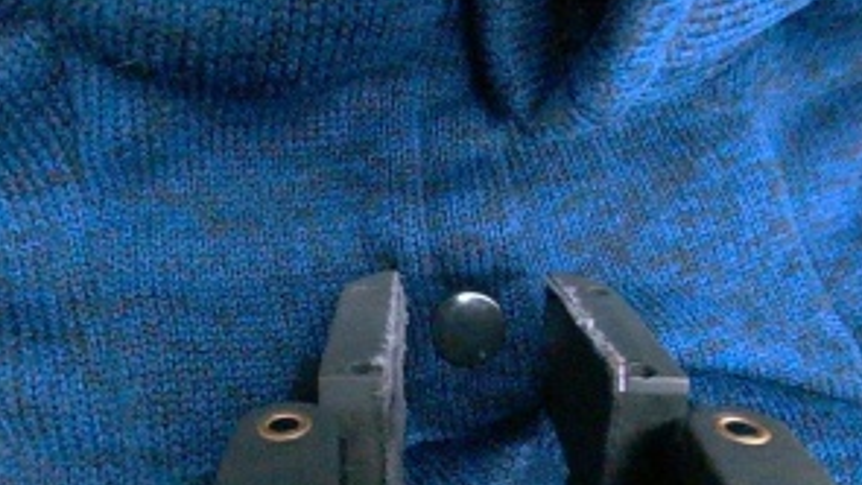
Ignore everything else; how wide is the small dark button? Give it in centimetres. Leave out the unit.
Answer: 1.2
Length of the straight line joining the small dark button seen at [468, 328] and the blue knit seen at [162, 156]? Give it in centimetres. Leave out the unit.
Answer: 6.0
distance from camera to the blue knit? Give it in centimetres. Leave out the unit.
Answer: 10.9
